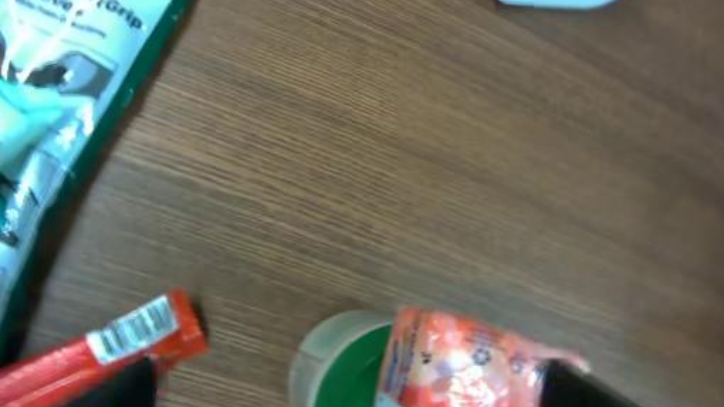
point x=230, y=341 z distance from camera = 207 mm
point x=393, y=324 z distance from camera = 136 mm
point x=298, y=175 z distance from camera = 227 mm
point x=362, y=263 z distance from camera = 231 mm
point x=486, y=138 z distance from camera = 261 mm
point x=202, y=254 z distance from camera = 209 mm
